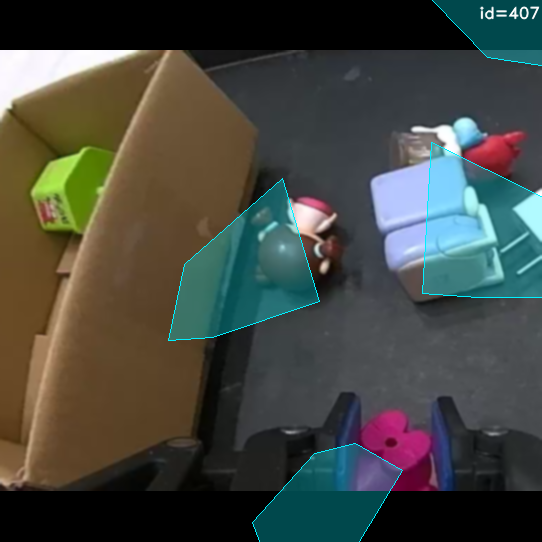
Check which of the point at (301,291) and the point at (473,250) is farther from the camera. point at (301,291)
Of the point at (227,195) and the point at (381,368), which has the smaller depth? point at (381,368)
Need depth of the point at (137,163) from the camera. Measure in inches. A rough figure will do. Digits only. 9
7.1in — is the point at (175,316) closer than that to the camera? no
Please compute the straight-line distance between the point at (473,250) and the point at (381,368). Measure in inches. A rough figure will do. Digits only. 3
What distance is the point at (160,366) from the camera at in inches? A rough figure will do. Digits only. 9
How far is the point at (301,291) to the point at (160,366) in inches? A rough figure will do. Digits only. 3
